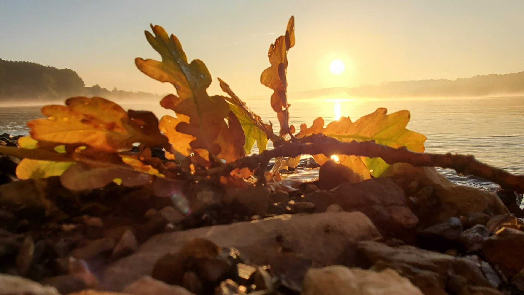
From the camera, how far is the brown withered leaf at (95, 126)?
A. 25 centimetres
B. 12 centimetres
A
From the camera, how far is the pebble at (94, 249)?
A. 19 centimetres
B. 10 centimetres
A
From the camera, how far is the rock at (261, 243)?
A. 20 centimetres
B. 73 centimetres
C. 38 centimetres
A
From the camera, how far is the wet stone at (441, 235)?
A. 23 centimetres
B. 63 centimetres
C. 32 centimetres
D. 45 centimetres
A
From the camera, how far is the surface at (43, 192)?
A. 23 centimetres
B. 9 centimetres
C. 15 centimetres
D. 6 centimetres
A
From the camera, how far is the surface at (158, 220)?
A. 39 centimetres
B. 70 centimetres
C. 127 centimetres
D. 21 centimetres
D
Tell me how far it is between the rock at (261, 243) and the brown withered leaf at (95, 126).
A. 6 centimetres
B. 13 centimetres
B
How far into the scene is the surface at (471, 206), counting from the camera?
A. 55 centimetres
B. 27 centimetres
B
